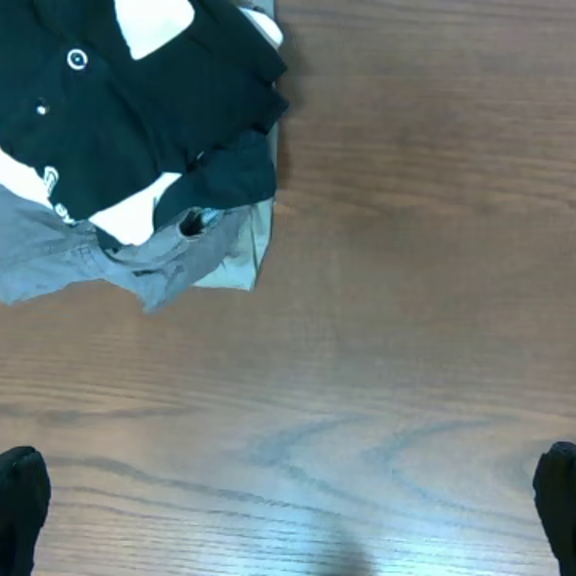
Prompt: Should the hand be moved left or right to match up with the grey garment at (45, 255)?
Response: left

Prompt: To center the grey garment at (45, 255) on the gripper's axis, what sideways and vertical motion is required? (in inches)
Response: left: 8.2 inches and down: 3.7 inches

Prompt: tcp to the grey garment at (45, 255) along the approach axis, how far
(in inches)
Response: about 13.0 inches

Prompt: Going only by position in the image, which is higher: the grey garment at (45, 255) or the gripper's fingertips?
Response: the grey garment at (45, 255)

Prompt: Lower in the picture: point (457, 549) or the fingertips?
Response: point (457, 549)

